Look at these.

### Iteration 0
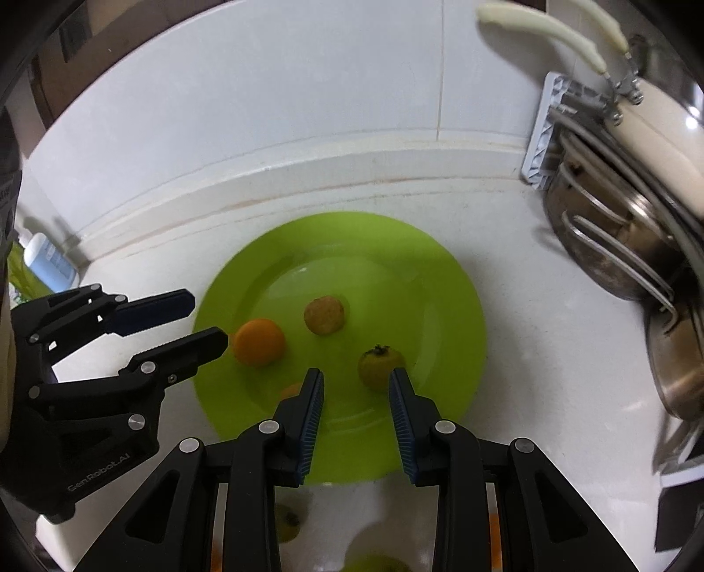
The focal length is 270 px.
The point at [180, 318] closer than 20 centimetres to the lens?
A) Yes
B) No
A)
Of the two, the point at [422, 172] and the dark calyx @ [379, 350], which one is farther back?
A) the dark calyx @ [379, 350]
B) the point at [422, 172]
B)

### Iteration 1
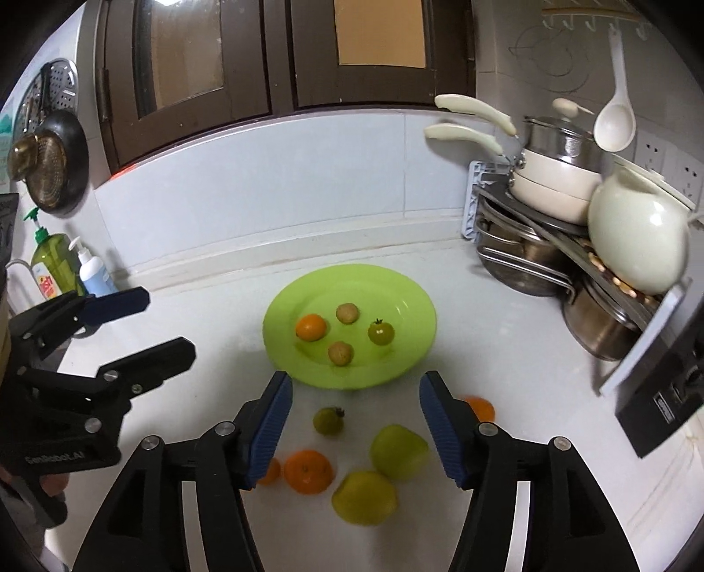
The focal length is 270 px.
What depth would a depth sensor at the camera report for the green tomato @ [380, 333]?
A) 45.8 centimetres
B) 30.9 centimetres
B)
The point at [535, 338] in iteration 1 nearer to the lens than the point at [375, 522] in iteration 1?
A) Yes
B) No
B)

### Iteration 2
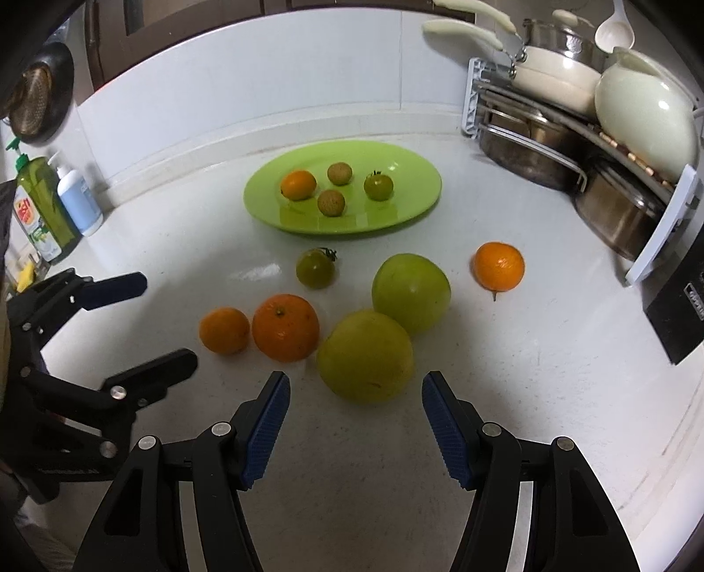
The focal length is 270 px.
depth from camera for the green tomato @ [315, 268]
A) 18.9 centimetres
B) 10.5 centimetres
A)
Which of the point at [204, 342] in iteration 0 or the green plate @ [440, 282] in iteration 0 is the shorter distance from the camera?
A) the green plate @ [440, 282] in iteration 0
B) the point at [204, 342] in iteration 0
B)
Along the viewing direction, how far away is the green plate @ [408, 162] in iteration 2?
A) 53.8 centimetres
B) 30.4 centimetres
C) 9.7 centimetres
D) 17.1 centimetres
B)
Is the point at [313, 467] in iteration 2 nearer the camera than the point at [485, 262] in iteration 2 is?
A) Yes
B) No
A)
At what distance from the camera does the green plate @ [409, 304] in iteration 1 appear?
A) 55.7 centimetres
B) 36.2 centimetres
B)
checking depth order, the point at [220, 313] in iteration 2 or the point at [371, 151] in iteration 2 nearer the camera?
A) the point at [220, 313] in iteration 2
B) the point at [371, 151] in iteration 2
A)
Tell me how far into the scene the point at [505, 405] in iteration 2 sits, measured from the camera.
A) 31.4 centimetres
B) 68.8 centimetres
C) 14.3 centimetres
C)
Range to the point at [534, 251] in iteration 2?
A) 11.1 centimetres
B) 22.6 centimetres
B)
